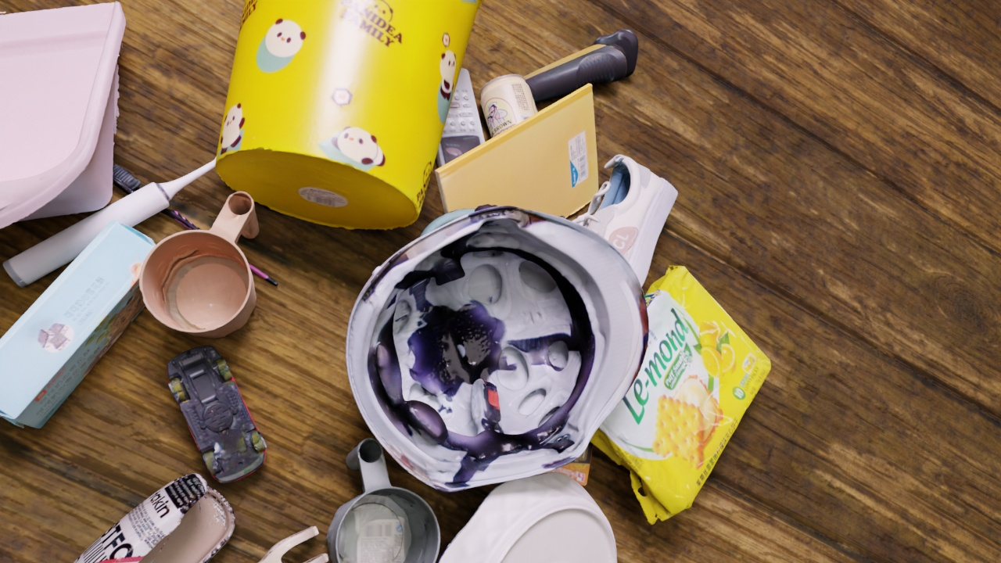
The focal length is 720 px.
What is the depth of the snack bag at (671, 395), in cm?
75.2
